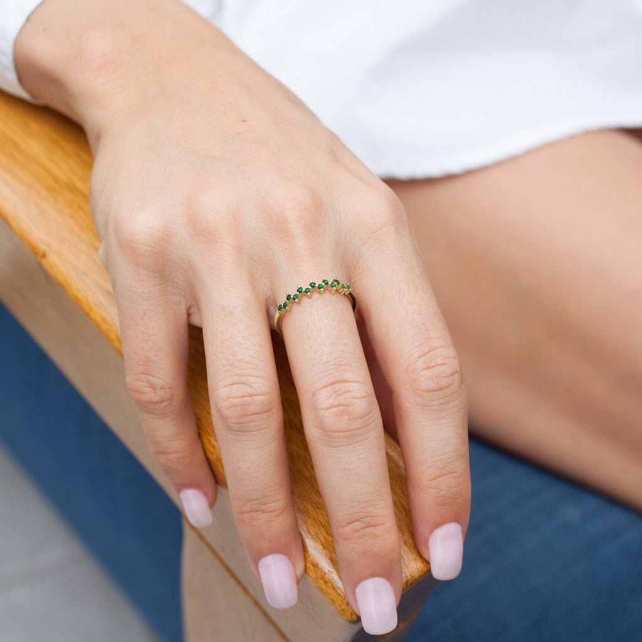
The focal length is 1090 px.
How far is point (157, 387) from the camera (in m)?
0.257
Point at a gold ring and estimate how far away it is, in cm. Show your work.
Position in the image: (309, 294)
Edge pixels: (274, 315), (348, 283)
Span in pixels = √((348 - 274)² + (315 - 283)²) = 81 px
Physical span ≈ 1.9 cm
Distance from the camera = focal length × physical span / span in pixels = 1090 × 1.9 / 81 = 25.6 cm
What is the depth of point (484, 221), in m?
0.330
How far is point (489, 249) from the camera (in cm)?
33.0
